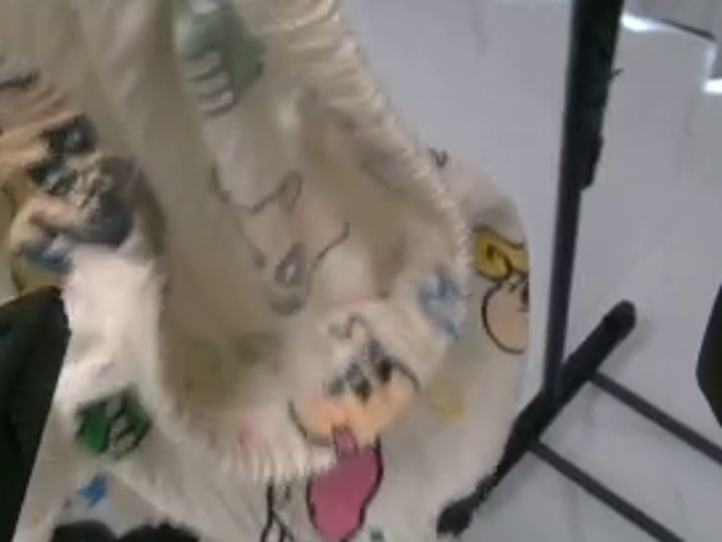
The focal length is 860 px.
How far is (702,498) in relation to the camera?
1.134 m

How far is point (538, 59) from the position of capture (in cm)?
166.6

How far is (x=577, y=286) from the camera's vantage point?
4.446ft

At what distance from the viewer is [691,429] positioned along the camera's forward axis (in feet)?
3.884

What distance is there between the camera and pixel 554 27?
1718 millimetres

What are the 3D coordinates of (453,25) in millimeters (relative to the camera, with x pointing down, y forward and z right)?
(-490, 1749, 182)

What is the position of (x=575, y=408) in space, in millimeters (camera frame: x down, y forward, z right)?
(197, 1228, 305)

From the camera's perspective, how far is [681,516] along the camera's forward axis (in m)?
1.123

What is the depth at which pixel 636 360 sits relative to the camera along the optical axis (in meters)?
1.272

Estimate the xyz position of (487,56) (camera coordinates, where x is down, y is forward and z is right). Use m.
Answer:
(-0.411, 1.686, 0.241)

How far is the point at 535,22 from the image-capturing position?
1.727 m

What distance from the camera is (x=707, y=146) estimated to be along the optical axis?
1.487 meters
